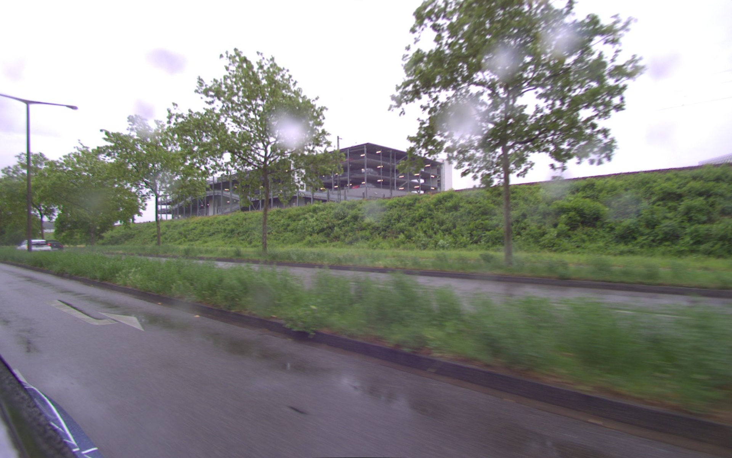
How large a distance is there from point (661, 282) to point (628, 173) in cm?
2381

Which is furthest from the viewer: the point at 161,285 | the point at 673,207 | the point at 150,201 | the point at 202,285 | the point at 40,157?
the point at 40,157

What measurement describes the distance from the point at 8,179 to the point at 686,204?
70.7 meters

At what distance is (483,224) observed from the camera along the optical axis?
29751mm

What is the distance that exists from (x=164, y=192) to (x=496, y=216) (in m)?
28.1

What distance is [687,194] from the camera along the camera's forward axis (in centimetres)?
2294

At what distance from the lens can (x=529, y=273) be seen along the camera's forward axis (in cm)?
1148

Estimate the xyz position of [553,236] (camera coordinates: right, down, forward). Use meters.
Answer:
(11.96, 0.50, 23.60)

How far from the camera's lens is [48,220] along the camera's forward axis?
182 feet

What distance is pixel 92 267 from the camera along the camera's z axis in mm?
13074

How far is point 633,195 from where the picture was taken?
77.1ft

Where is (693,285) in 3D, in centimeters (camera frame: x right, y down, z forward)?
(773, 129, 882)

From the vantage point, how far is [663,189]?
78.7 ft

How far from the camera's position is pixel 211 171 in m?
25.9

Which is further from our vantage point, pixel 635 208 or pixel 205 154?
pixel 635 208

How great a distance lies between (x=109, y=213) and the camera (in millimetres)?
46708

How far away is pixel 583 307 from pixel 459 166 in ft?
27.9

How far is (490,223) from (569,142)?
1451 centimetres

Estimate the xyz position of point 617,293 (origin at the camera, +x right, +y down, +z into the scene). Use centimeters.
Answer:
(640, 159, 946)

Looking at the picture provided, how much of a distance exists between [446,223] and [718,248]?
1707 centimetres

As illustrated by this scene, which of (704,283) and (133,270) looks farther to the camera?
(133,270)

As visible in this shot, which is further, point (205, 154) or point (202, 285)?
point (205, 154)

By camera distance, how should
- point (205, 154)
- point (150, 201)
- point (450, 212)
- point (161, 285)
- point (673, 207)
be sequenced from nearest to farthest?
point (161, 285), point (205, 154), point (673, 207), point (450, 212), point (150, 201)
